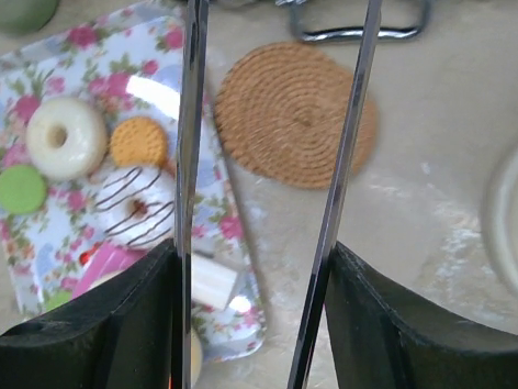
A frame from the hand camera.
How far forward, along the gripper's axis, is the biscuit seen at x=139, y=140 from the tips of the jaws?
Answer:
17.8 cm
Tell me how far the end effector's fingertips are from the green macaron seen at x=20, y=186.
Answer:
30.5 cm
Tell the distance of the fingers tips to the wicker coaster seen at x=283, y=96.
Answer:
20.6 cm
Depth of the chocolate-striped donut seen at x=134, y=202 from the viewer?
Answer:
33.3 cm
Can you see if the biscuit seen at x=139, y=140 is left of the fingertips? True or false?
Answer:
true
